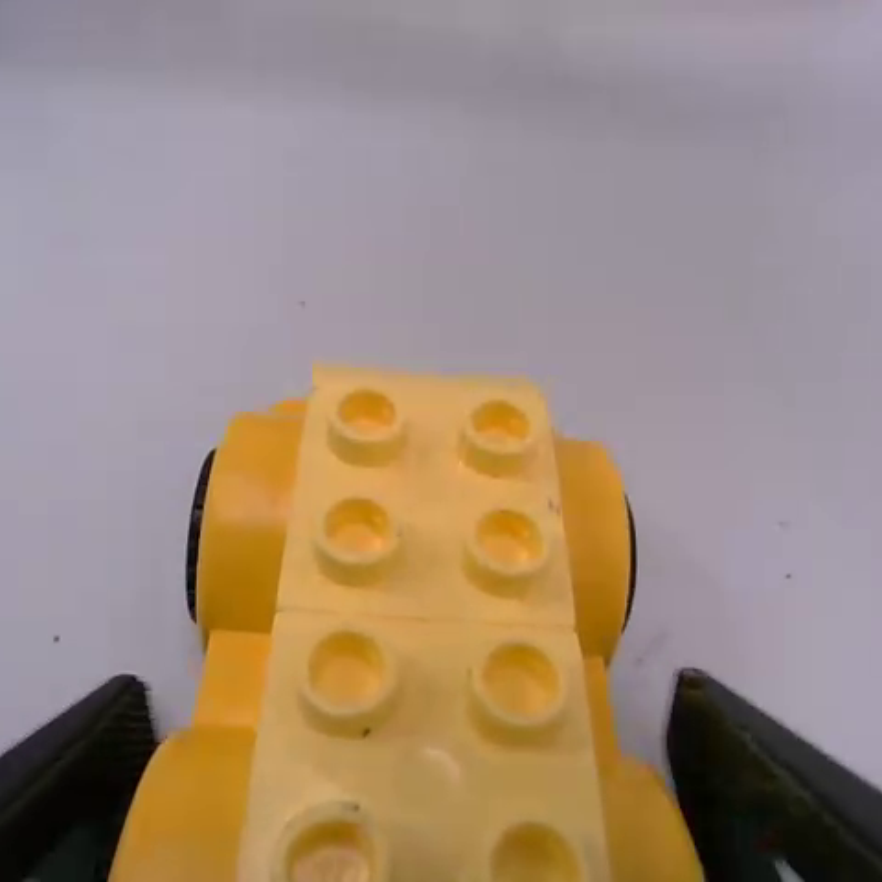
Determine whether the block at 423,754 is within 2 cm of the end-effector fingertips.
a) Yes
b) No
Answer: b) No
